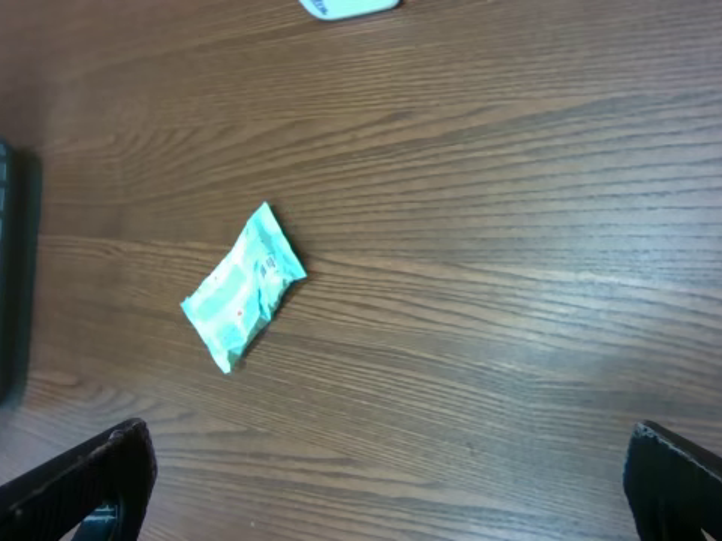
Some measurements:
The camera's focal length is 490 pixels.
Measured from the camera, point (420, 26) is 39.4 cm away.
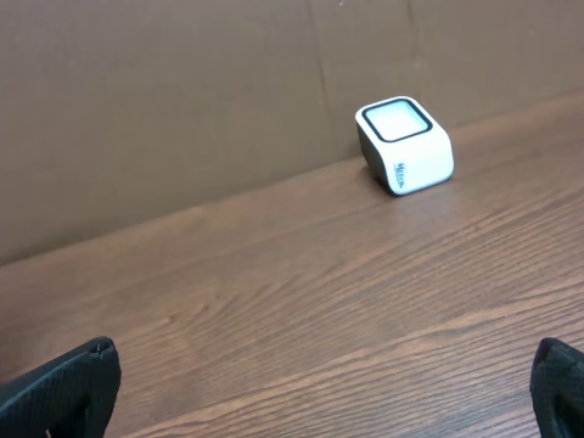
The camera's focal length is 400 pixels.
Measured from the camera, point (13, 172) is 59.2 cm away.
